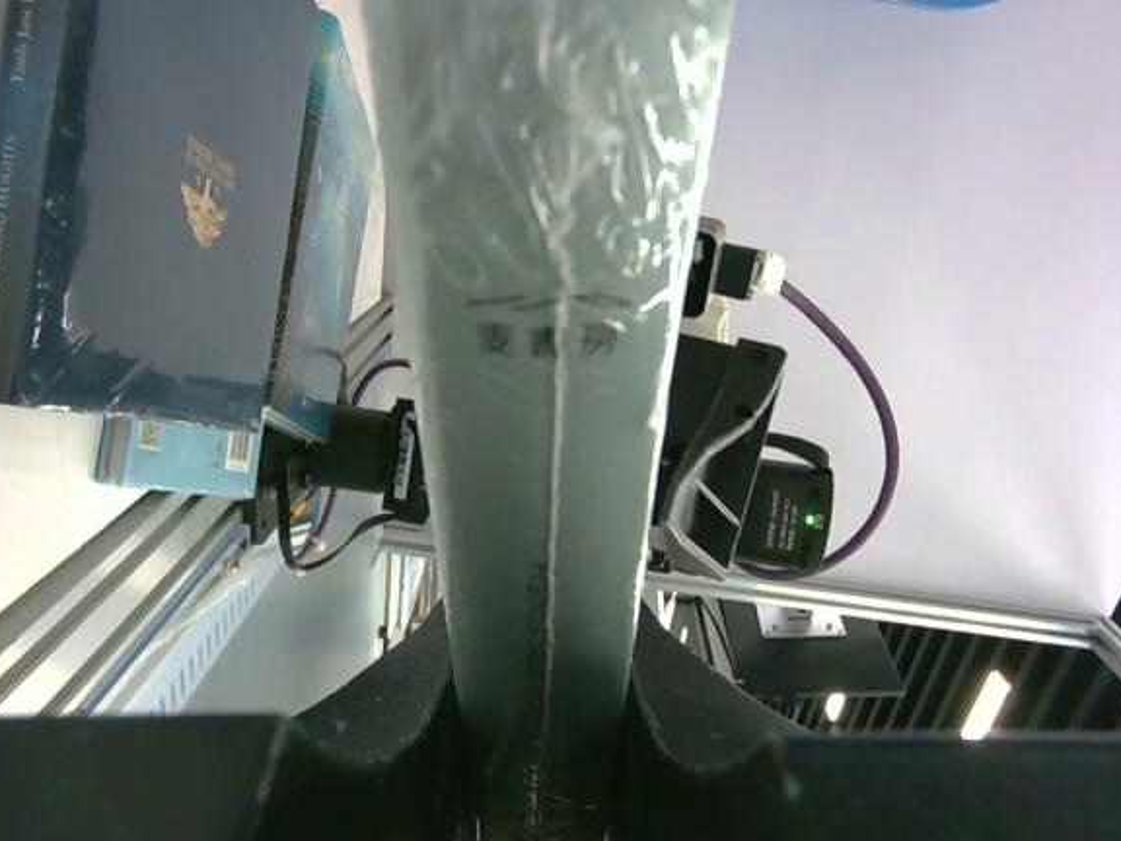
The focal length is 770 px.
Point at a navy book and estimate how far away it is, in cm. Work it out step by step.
Position in the image: (337, 145)
Opposite edges: (300, 437), (350, 65)
Size in the image = sqrt((350 - 300)^2 + (437 - 65)^2) = 375 px
Physical size ≈ 22.2 cm
Distance from the camera = focal length * physical size / size in the image = 770 * 22.2 / 375 = 45.6 cm
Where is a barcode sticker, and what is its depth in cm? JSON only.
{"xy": [156, 437], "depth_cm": 33.5}
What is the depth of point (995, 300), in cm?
80.4
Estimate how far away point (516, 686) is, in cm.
8.0
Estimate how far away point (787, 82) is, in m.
0.724
